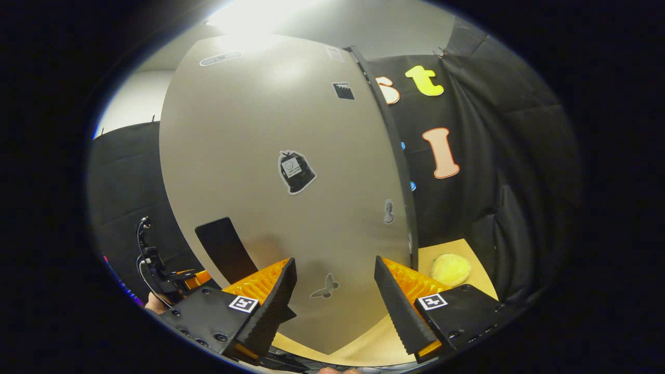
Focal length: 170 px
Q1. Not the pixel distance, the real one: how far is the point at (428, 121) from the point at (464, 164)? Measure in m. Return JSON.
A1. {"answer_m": 0.338}

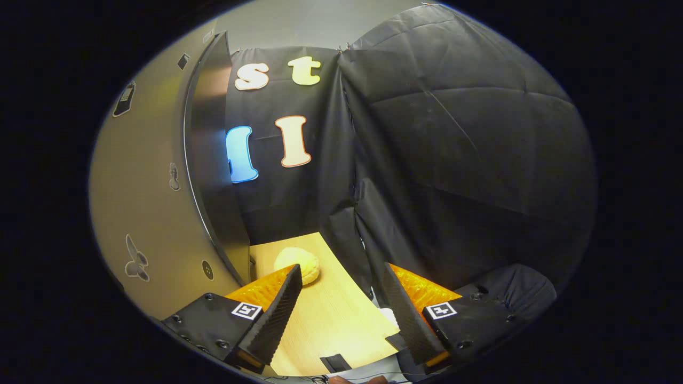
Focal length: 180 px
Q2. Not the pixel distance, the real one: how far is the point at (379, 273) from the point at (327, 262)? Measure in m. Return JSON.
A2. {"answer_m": 0.434}

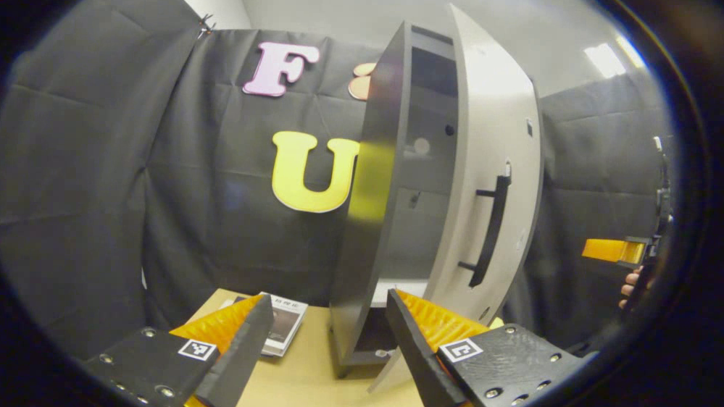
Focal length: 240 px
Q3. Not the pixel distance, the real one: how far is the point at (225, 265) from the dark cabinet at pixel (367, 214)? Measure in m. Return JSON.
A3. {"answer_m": 0.656}

